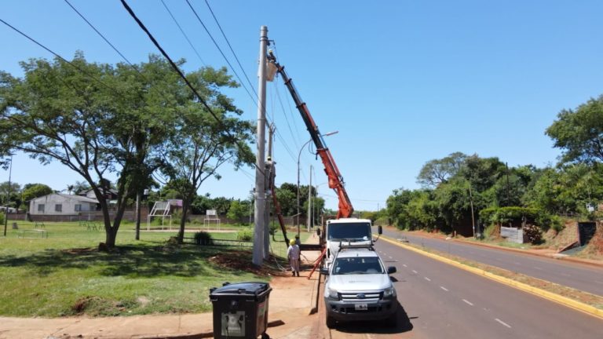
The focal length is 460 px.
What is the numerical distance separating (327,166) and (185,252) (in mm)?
9363

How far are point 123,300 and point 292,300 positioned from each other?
15.7 ft

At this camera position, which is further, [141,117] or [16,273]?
[141,117]

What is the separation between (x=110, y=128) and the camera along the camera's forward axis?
1997 cm

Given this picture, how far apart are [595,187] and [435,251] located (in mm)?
17368

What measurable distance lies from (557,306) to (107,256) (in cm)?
1616

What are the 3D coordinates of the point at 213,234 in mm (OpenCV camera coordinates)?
(-9210, 6815, 48688)

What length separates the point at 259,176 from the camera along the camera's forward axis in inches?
846

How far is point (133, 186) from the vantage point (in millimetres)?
20906

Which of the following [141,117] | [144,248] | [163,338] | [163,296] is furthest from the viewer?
[144,248]

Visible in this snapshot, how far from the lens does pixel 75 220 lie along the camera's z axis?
249 ft

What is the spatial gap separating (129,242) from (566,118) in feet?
155

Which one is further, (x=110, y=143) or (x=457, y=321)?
(x=110, y=143)

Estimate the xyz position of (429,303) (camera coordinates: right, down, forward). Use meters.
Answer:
(3.60, 3.76, 12.99)

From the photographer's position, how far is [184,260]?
64.2 feet

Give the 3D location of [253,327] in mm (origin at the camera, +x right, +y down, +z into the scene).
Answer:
(-870, 2850, 8336)

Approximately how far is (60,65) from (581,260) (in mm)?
31924

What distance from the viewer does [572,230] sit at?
132 feet

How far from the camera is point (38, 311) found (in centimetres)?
1116

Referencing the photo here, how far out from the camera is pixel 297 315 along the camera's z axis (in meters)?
12.0

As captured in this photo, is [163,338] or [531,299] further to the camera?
[531,299]

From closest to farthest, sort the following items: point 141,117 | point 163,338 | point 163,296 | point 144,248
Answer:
point 163,338
point 163,296
point 141,117
point 144,248

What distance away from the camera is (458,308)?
12008 millimetres
